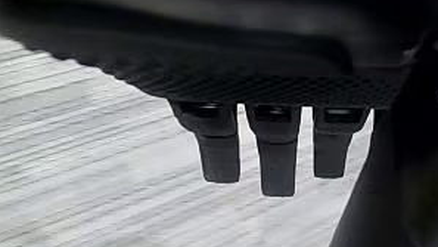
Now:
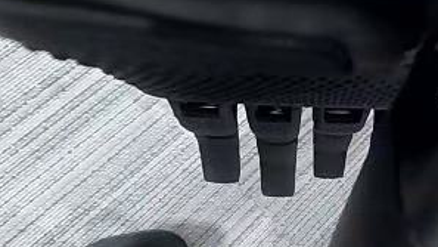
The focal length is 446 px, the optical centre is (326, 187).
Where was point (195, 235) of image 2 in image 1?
out of view
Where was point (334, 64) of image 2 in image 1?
on the gripper
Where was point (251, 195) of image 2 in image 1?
out of view
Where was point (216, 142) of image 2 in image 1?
on the gripper
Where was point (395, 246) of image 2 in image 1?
on the gripper
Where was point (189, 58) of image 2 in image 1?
on the gripper
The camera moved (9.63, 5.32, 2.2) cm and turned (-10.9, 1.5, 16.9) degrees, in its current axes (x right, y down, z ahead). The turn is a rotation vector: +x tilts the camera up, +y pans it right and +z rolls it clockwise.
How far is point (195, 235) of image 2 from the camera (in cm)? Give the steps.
In image 1: out of view, so can't triangulate
Depth ≈ 59.9 cm
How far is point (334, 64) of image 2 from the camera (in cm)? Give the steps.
In image 1: it moves with the camera, so can't triangulate
Depth ≈ 6.4 cm
